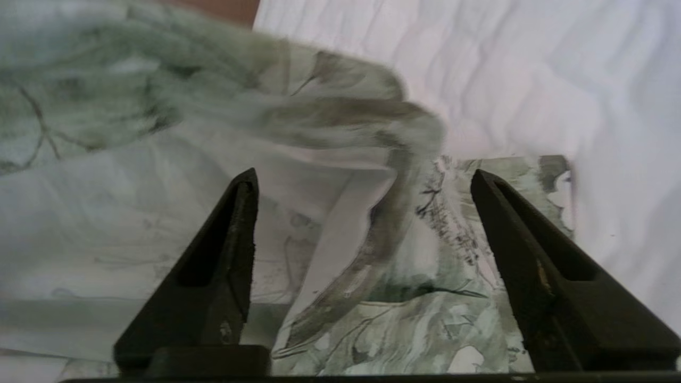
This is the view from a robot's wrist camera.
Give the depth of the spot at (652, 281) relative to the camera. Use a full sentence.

Along the camera's viewing axis, the spot at (652, 281) is 21.4 cm out.

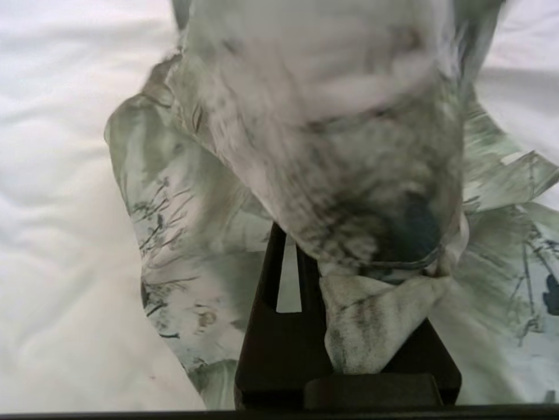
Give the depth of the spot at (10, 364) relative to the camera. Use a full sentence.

Along the camera's viewing axis, the spot at (10, 364) is 22.8 cm out.

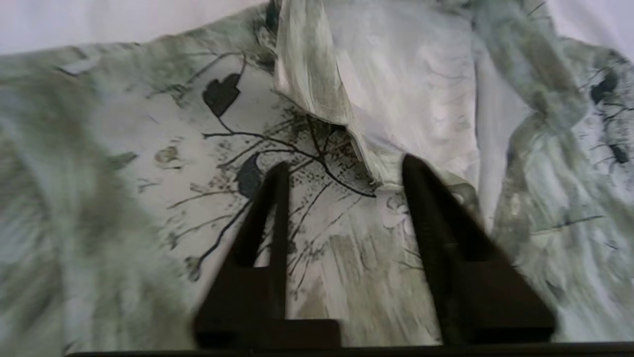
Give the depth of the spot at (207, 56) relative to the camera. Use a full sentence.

Along the camera's viewing axis, the spot at (207, 56) is 18.7 cm out.

